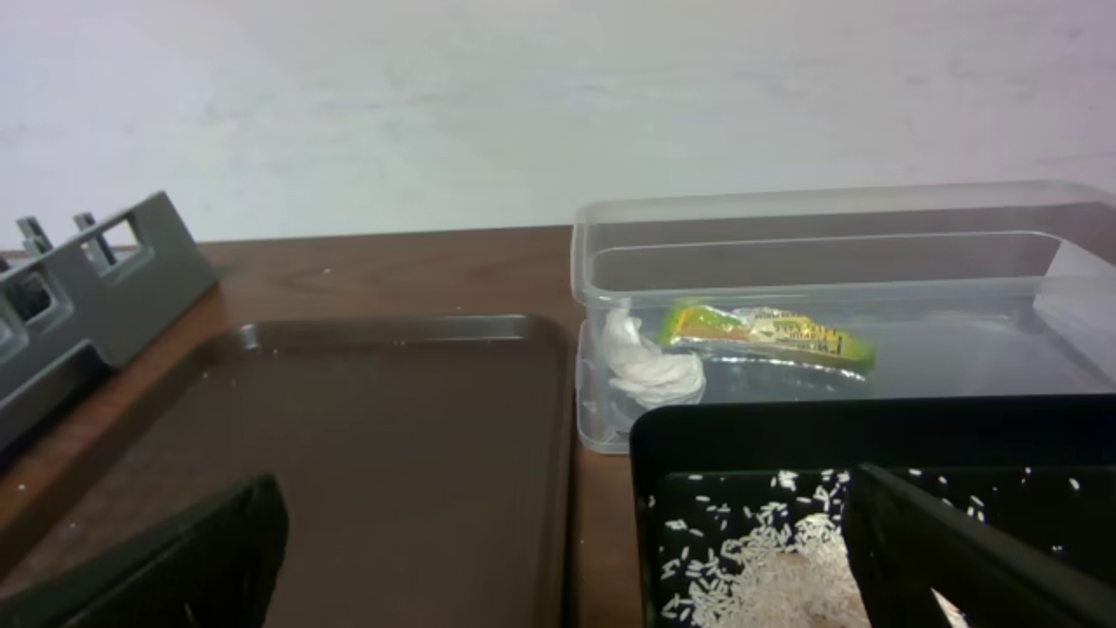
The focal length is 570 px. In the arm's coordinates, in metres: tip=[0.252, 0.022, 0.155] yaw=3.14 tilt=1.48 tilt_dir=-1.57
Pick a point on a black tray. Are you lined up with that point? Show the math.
Black tray: at (973, 442)
Where the gripper would land, going straight down: below the image
Error right in the image ≈ 0.201 m
Error up in the image ≈ 0.152 m
Image right, in the arm's axes = (cos(yaw), sin(yaw)) = (cos(3.14), sin(3.14)) = (-1.000, 0.002)
Image up, in the arm's axes = (-sin(yaw), cos(yaw)) = (-0.002, -1.000)
Move = error right × image right + error up × image up = 0.201 × (-1.000, 0.002) + 0.152 × (-0.002, -1.000) = (-0.201, -0.152) m
Target = tip + move = (0.252, 0.022) + (-0.201, -0.152) = (0.051, -0.130) m
Length of the move = √((-0.201)² + (-0.152)²) = 0.252 m
Lined up (within 0.02 m)? 0.252 ≥ 0.02, so no
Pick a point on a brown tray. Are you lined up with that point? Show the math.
Brown tray: at (401, 412)
Where the gripper would land, going straight down: below the image
Error right in the image ≈ -0.116 m
Error up in the image ≈ 0.224 m
Image right, in the arm's axes = (cos(yaw), sin(yaw)) = (cos(3.14), sin(3.14)) = (-1.000, 0.002)
Image up, in the arm's axes = (-sin(yaw), cos(yaw)) = (-0.002, -1.000)
Move = error right × image right + error up × image up = -0.116 × (-1.000, 0.002) + 0.224 × (-0.002, -1.000) = (0.116, -0.224) m
Target = tip + move = (0.252, 0.022) + (0.116, -0.224) = (0.368, -0.202) m
Length of the move = √(0.116² + (-0.224)²) = 0.252 m
Lined up (within 0.02 m)? 0.252 ≥ 0.02, so no
